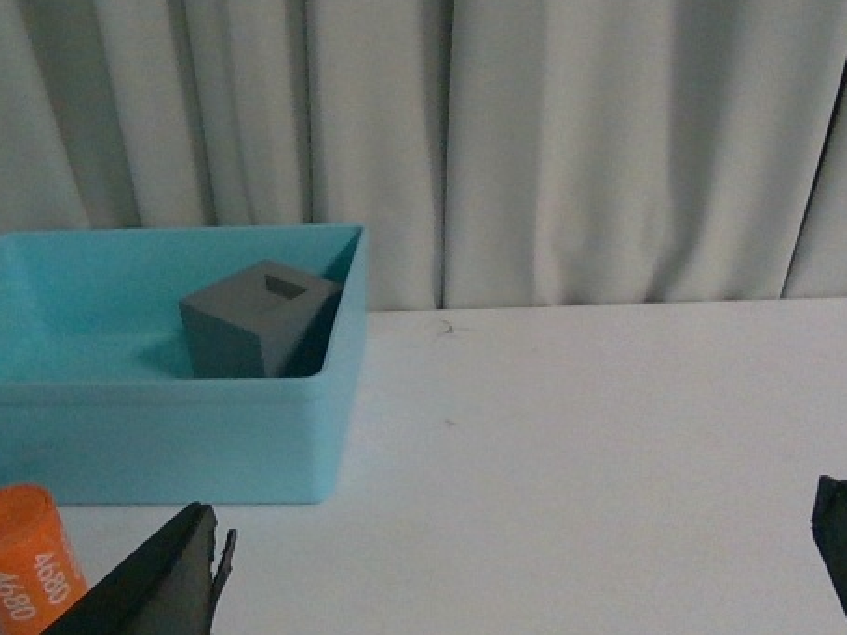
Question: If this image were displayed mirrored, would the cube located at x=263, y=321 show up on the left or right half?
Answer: right

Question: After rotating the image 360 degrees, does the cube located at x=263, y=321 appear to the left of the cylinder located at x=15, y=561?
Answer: no

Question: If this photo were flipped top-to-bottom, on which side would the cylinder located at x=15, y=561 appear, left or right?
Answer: left

